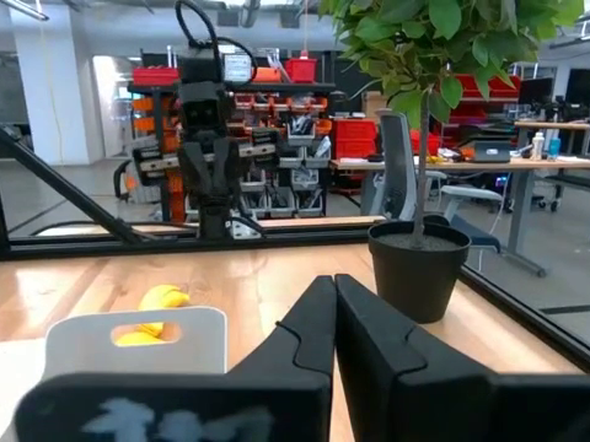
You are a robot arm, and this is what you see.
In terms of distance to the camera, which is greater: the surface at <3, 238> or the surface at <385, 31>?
The surface at <3, 238> is the farther one.
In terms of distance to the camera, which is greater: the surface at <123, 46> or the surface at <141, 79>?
The surface at <123, 46> is the farther one.
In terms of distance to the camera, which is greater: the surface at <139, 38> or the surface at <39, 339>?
The surface at <139, 38> is the farther one.
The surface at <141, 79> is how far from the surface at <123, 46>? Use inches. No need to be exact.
About 115 inches, straight-line.
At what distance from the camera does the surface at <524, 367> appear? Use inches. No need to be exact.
I'd say 16 inches.
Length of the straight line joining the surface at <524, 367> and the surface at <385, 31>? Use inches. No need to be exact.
They're about 14 inches apart.
